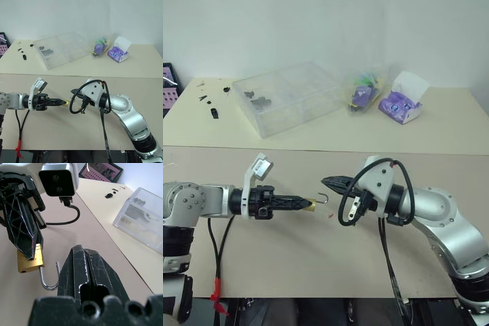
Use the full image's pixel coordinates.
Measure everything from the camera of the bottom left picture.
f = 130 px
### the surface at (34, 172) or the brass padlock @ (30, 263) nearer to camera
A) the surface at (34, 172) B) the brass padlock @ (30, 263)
B

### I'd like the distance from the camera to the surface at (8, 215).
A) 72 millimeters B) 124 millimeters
B

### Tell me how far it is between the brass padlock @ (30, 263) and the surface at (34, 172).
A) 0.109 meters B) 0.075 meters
A

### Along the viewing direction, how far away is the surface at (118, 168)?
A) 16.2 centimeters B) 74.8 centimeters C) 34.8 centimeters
B

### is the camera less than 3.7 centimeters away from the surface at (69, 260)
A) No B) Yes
A

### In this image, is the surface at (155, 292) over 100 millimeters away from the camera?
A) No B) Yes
B

